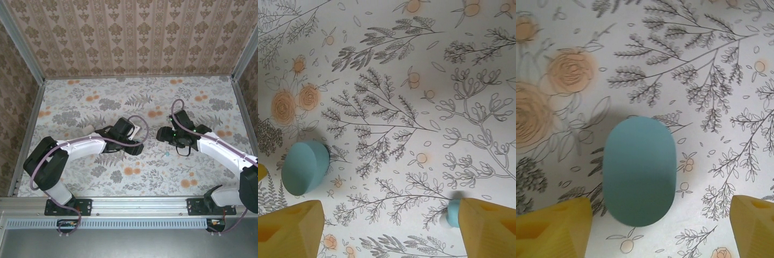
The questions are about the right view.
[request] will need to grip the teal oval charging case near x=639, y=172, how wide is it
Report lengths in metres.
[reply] 0.040 m
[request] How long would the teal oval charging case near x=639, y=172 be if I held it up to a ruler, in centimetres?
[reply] 5.9 cm
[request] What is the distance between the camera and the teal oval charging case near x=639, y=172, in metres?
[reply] 0.112 m
